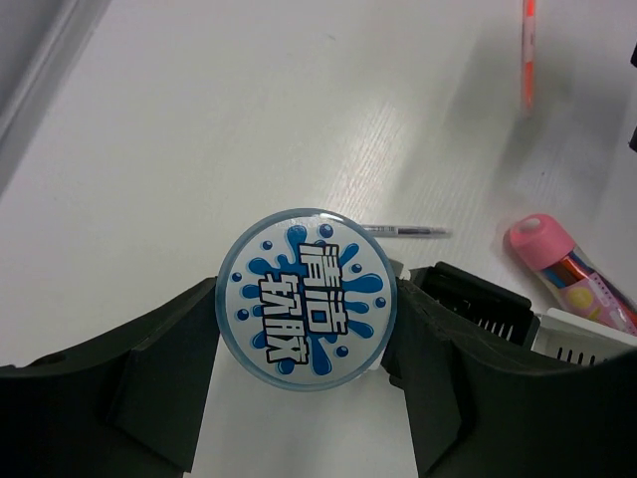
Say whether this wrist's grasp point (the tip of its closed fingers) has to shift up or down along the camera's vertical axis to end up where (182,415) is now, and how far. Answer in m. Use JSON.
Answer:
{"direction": "down", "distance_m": 0.029}

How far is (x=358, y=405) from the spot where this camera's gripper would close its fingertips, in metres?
0.238

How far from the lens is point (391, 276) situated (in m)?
0.137

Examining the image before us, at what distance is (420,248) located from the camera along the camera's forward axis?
14.23 inches

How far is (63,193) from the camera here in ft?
1.174

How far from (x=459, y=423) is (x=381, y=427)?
299 mm

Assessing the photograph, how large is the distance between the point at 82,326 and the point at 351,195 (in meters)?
0.270

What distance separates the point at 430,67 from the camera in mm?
382

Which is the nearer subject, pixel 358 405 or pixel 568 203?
pixel 358 405

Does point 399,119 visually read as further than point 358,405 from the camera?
Yes

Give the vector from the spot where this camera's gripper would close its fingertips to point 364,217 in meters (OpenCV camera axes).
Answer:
(0.046, -0.039, 0.214)

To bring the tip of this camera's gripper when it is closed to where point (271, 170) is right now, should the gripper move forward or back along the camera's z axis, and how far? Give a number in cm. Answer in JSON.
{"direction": "forward", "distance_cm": 21.7}

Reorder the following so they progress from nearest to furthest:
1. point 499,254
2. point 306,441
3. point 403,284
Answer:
point 403,284 → point 306,441 → point 499,254

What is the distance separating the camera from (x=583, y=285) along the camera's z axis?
322mm

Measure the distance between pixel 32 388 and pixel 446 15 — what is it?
44.8cm

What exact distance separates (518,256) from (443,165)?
0.110 metres

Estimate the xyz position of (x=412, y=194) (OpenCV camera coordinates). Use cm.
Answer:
(8.5, -4.2, 36.7)

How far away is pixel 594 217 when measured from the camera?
370mm

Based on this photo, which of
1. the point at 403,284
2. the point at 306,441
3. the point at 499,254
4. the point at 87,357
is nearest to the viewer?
the point at 87,357

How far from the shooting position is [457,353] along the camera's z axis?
0.078 m

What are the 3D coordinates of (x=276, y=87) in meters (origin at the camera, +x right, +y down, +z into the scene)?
(-0.044, -0.147, 0.375)

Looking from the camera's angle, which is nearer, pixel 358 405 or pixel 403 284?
pixel 403 284

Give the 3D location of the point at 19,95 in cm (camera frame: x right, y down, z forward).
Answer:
(-29.7, -14.1, 37.9)

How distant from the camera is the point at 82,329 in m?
0.345

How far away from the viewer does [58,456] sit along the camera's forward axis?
0.060 metres

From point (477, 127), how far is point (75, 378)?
0.391 metres

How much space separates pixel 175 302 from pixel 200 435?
0.277 m
